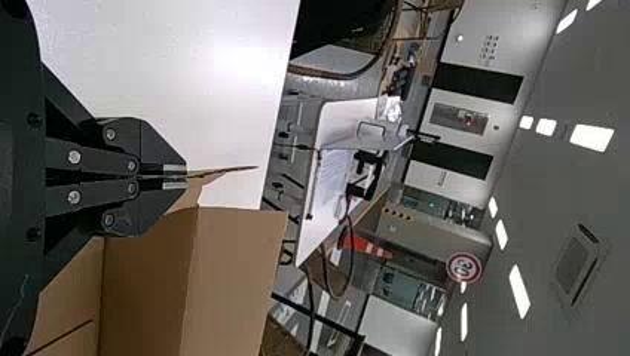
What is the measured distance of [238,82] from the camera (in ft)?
1.329

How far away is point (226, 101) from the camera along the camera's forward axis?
39.6cm

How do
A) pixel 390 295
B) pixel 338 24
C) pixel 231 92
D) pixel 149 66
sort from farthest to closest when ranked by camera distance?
1. pixel 390 295
2. pixel 338 24
3. pixel 231 92
4. pixel 149 66

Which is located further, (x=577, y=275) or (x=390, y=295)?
(x=390, y=295)

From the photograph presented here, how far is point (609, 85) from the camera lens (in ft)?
13.658

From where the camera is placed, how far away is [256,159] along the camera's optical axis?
0.492 m

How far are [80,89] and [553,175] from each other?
6.155 m

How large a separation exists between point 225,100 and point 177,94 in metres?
0.073

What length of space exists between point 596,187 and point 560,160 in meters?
1.505

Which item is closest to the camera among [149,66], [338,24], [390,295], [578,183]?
[149,66]

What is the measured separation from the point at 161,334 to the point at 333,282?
192.7 centimetres

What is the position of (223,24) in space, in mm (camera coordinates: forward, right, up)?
(353, -101, 169)

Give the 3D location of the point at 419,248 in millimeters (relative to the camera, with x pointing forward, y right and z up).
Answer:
(7857, 2554, -1759)

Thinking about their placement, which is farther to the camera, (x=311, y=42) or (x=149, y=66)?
(x=311, y=42)

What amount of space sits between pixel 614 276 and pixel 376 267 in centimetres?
795.2

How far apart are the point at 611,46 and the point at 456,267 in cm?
384.5

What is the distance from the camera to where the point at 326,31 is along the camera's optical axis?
1095 mm

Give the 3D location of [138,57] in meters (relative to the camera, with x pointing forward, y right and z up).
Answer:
(0.280, -0.155, 0.106)

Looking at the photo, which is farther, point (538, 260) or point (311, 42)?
point (538, 260)

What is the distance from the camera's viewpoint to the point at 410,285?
10.160 m

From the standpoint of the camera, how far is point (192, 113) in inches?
13.93

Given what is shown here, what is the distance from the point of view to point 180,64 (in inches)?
12.61

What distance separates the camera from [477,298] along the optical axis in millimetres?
7010
